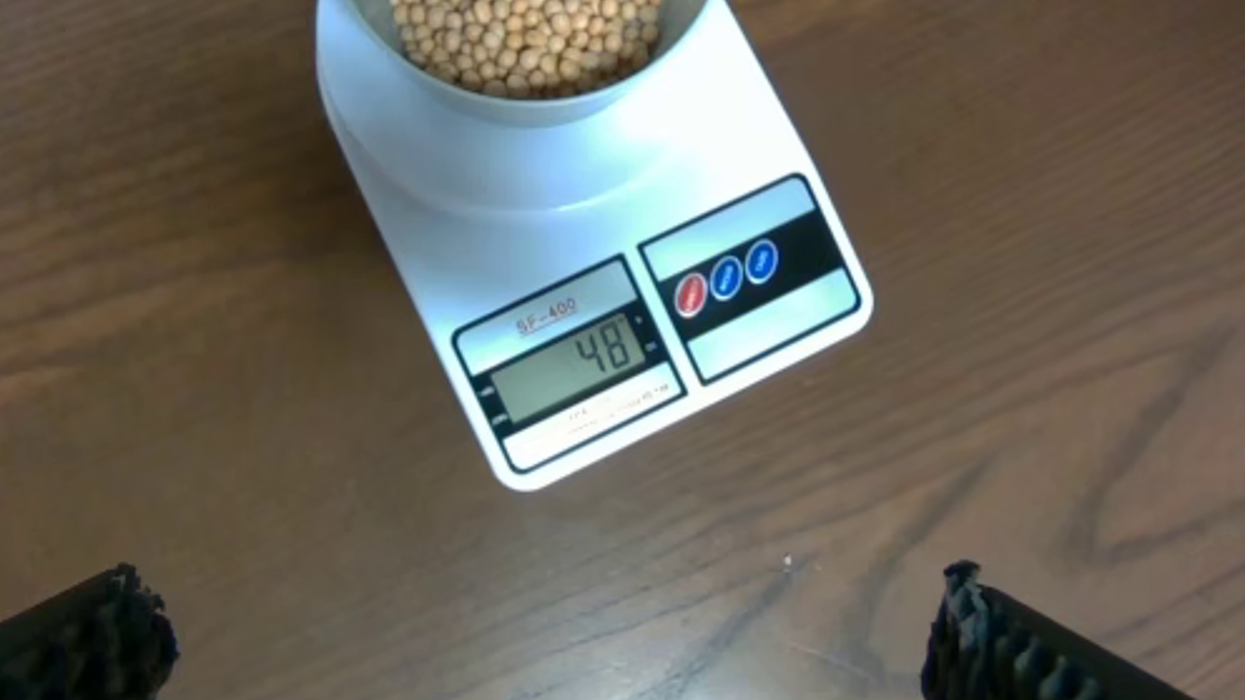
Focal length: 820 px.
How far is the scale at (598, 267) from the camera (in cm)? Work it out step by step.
Real size ≈ 15.0 cm
Opposite edges: (389, 249), (761, 73)
Size in the image = √((761 - 389)² + (249 - 73)²) = 412 px
Distance = focal length × real size / size in the image = 820 × 15.0 / 412 = 29.9 cm
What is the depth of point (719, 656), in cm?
29.0
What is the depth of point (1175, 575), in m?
0.302
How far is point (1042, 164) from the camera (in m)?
0.325
